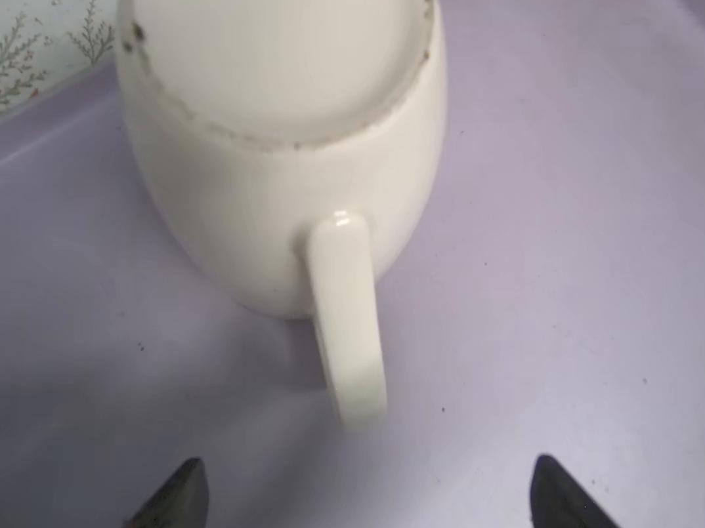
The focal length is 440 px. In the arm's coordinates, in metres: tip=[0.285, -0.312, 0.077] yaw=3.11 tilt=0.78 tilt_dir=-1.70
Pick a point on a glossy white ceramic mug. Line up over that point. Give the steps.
Glossy white ceramic mug: at (282, 45)
Spot straight below the gripper: (346, 447)
Error right in the image: about -0.018 m
Error up in the image: about 0.071 m
Image right, in the arm's axes = (cos(yaw), sin(yaw)) = (cos(3.11), sin(3.11)) = (-1.000, 0.032)
Image up, in the arm's axes = (-sin(yaw), cos(yaw)) = (-0.032, -1.000)
Move = error right * image right + error up * image up = -0.018 * (-1.000, 0.032) + 0.071 * (-0.032, -1.000) = (0.016, -0.072) m
Goal = tip + move = (0.285, -0.312) + (0.016, -0.072) = (0.301, -0.384) m
Distance to move = sqrt(0.016^2 + (-0.072)^2) = 0.074 m
Lined up to begin with (within 0.02 m)? 0.074 >= 0.02, so no
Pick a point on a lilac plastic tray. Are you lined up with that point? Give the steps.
Lilac plastic tray: at (658, 291)
Spot straight below the gripper: (346, 447)
Error right in the image: about 0.126 m
Error up in the image: about 0.052 m
Image right, in the arm's axes = (cos(yaw), sin(yaw)) = (cos(3.11), sin(3.11)) = (-1.000, 0.032)
Image up, in the arm's axes = (-sin(yaw), cos(yaw)) = (-0.032, -1.000)
Move = error right * image right + error up * image up = 0.126 * (-1.000, 0.032) + 0.052 * (-0.032, -1.000) = (-0.128, -0.048) m
Goal = tip + move = (0.285, -0.312) + (-0.128, -0.048) = (0.157, -0.360) m
Distance to move = sqrt((-0.128)^2 + (-0.048)^2) = 0.137 m
Lined up (within 0.02 m)? 0.137 >= 0.02, so no
